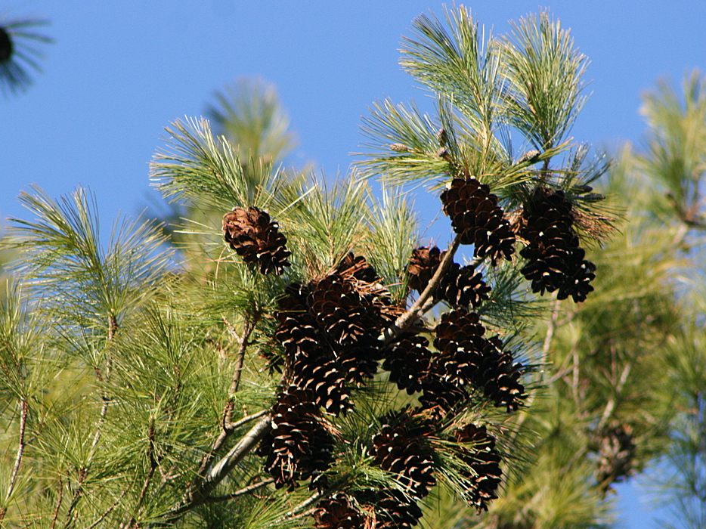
The real width of the pine cone at (554, 249) is roughly 0.2 feet.
Physically, the pine cone at (554, 249) is about 0.4 feet in length.
